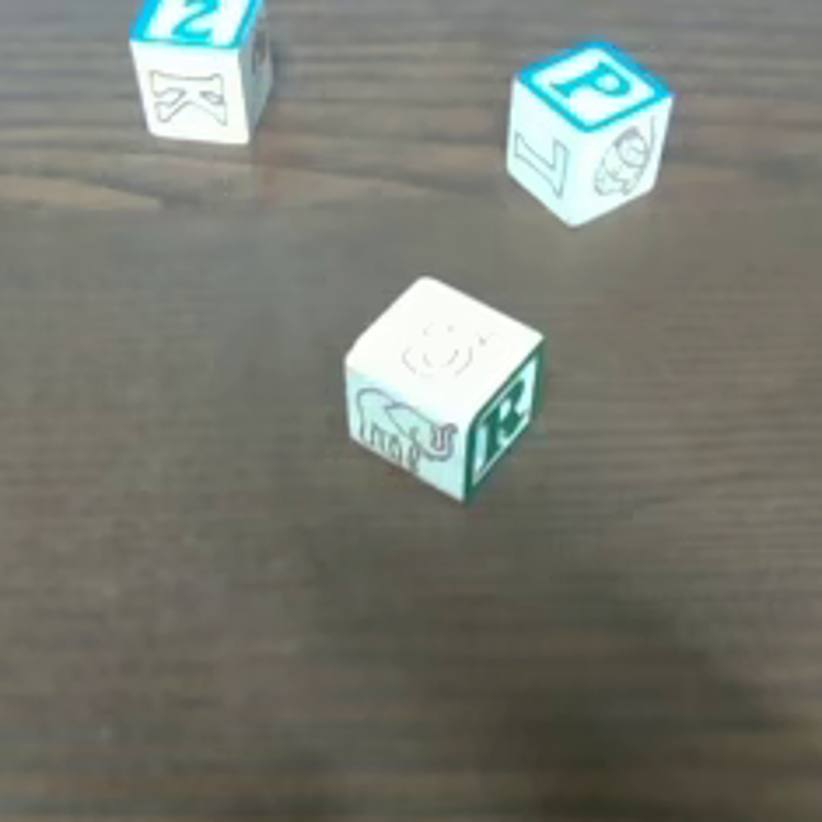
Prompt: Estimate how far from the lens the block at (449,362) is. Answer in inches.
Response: Roughly 9.0 inches.

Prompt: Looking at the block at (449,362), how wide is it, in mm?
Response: Roughly 42 millimeters.

